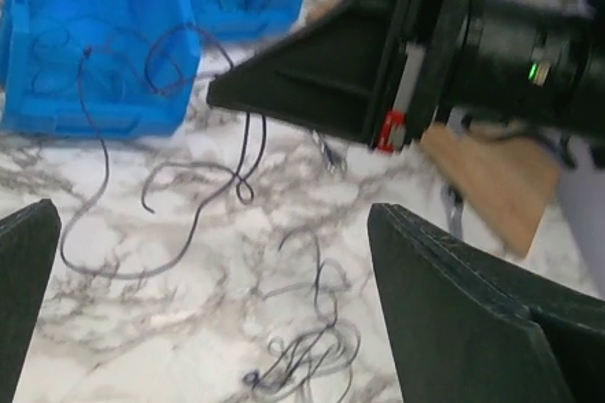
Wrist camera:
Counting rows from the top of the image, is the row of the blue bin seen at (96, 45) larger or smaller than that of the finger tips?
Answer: smaller
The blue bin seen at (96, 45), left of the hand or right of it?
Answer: left
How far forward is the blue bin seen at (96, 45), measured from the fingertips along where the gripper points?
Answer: 0.346m
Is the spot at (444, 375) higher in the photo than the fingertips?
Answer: no
